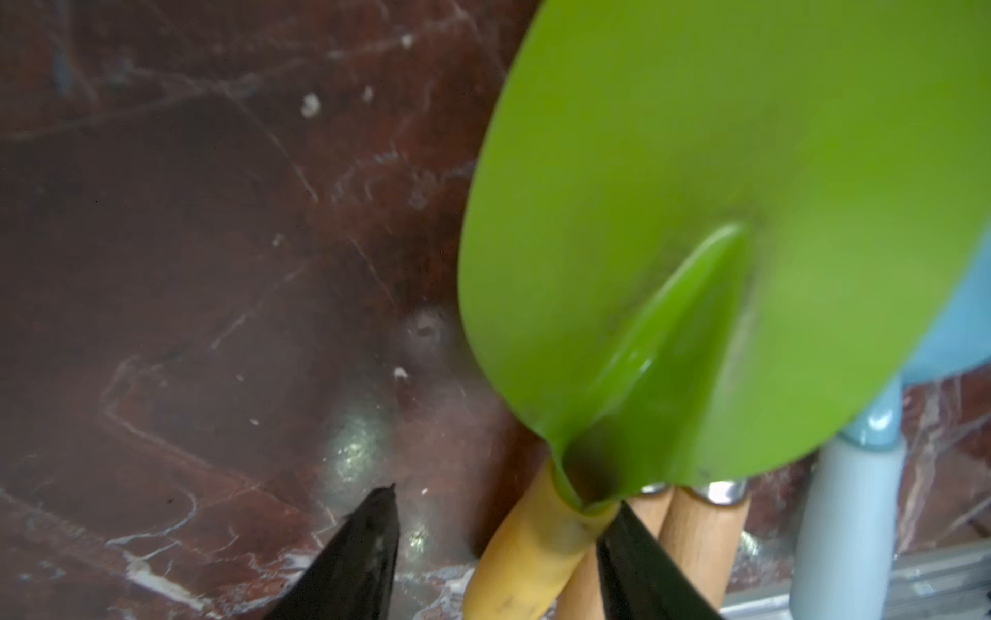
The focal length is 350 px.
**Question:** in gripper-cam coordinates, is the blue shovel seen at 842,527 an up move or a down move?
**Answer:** down

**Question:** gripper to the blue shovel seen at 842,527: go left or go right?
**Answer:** right

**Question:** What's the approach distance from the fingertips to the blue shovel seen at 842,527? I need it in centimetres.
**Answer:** 1.1

